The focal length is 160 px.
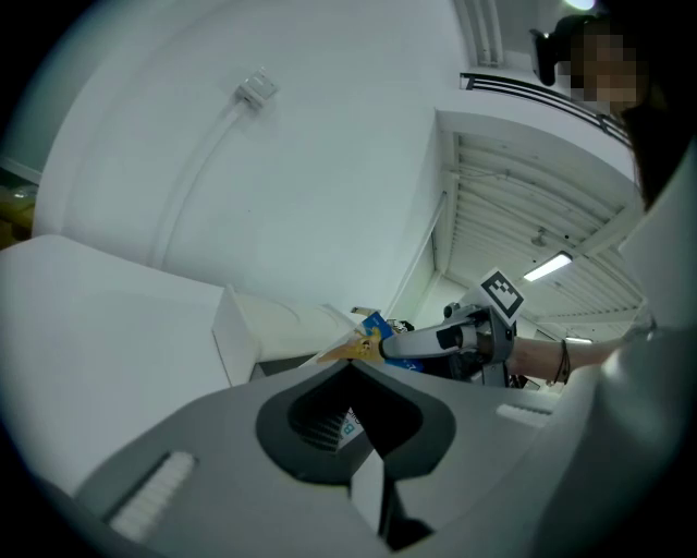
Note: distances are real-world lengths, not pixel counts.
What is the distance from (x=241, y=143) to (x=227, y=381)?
510mm

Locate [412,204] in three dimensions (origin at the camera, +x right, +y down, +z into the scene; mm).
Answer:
(533, -610, 1243)

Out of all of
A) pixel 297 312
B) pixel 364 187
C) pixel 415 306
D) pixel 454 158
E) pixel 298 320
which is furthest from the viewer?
pixel 415 306

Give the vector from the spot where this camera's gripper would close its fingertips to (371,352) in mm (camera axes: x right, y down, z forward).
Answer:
(17, 24, 51)

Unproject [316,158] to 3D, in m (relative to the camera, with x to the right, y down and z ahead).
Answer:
(-0.108, -0.408, 0.484)

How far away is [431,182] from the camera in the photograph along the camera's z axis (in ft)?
4.634

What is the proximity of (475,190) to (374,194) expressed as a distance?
196.8 centimetres

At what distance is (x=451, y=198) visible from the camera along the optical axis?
193.4 centimetres

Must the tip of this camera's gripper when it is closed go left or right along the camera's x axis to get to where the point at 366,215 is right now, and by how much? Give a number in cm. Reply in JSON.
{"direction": "right", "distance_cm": 9.1}

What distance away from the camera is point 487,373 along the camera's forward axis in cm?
13.5

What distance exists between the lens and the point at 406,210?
1213 mm

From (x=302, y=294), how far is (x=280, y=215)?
0.367m

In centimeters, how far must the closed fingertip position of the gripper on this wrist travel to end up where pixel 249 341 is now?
11.3

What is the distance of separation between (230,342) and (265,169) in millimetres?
453

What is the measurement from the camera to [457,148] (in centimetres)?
129.0

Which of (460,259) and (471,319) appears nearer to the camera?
(471,319)

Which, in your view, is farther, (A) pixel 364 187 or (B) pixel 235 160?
(A) pixel 364 187

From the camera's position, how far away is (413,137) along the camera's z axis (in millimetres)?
840

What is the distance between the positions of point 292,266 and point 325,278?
220 mm

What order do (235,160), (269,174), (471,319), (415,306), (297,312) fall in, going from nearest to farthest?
1. (471,319)
2. (297,312)
3. (235,160)
4. (269,174)
5. (415,306)

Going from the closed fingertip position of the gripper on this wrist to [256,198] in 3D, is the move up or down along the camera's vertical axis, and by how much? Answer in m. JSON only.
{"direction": "up", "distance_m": 0.280}

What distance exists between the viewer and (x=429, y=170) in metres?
1.244

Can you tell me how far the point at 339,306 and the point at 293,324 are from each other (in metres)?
0.815

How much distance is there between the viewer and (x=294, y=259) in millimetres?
616

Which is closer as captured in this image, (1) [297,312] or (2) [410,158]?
(1) [297,312]

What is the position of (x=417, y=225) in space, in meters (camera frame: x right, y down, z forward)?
(0.715, -0.543, 1.566)

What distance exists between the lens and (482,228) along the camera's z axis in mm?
2334
